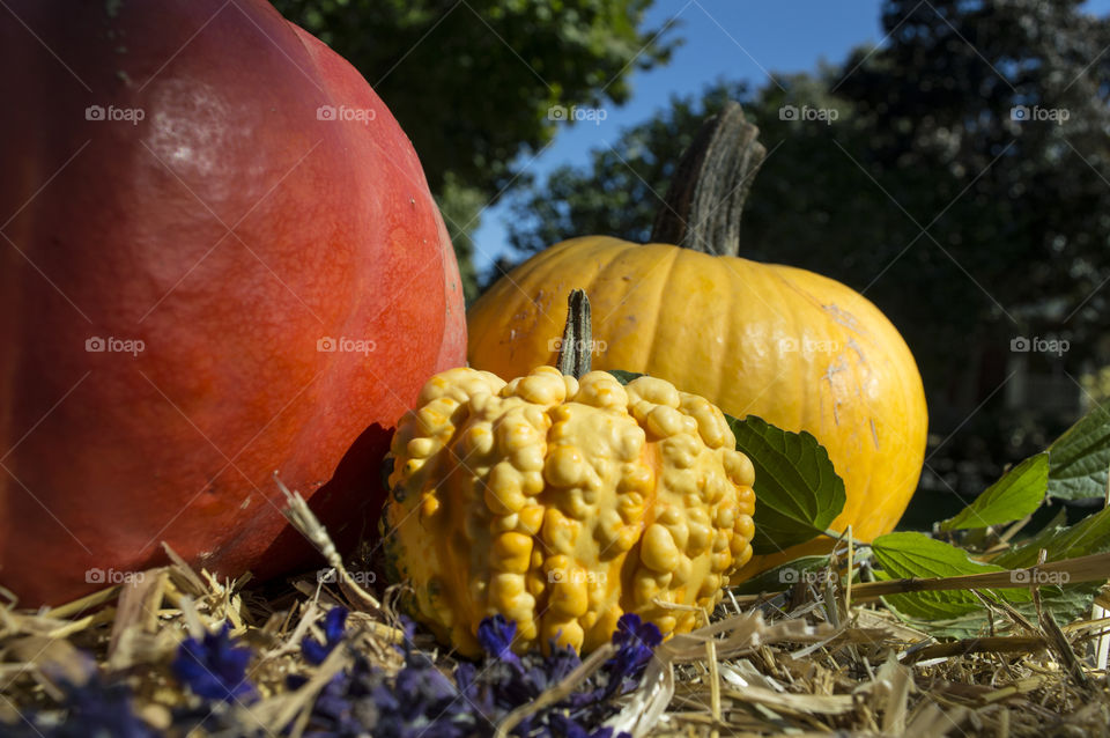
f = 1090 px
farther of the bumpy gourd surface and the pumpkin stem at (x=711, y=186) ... the pumpkin stem
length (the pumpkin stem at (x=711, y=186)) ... 7 cm
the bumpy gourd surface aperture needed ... 11 cm
